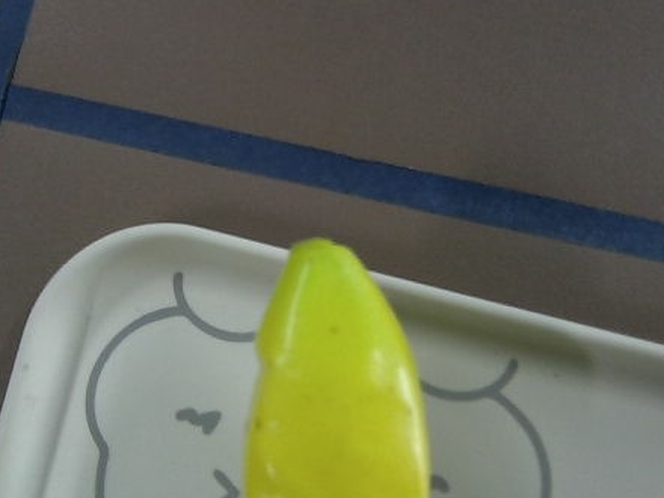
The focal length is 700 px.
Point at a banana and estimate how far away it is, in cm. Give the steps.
Position in the image: (338, 464)
Endpoints: (252, 413), (423, 413)
Size in the image = 423 − 252 = 171 px
Physical size ≈ 3.1 cm
Distance from the camera = focal length × physical size / size in the image = 700 × 3.1 / 171 = 12.7 cm
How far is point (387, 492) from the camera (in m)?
0.121
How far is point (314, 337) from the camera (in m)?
0.128
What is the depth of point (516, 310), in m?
0.164
